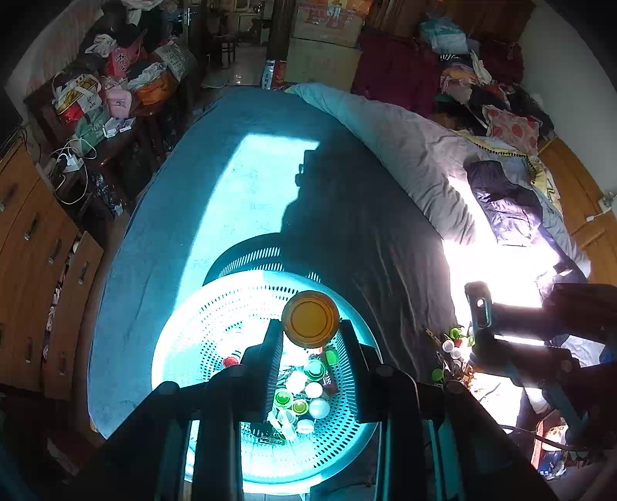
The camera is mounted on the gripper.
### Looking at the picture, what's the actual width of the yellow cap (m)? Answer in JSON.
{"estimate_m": 0.028}

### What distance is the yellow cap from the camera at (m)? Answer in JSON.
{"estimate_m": 0.115}

